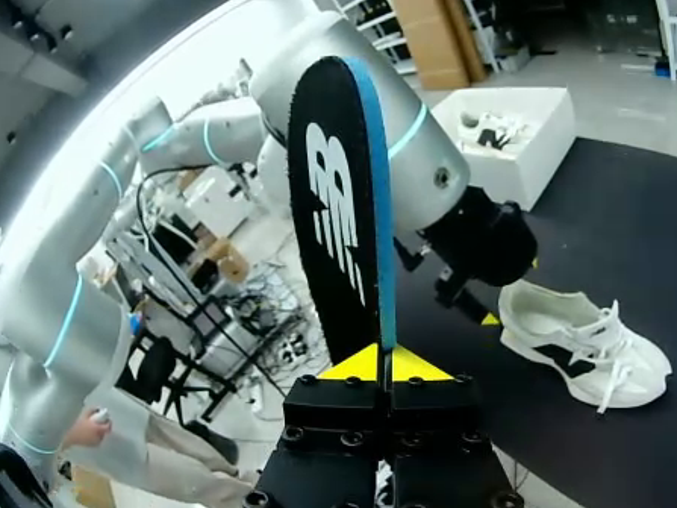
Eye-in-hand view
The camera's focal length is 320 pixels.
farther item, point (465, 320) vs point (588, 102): Point (588, 102)
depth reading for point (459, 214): 276 millimetres
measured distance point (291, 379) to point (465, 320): 1424 millimetres
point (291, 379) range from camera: 1719 millimetres
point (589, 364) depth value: 293 millimetres
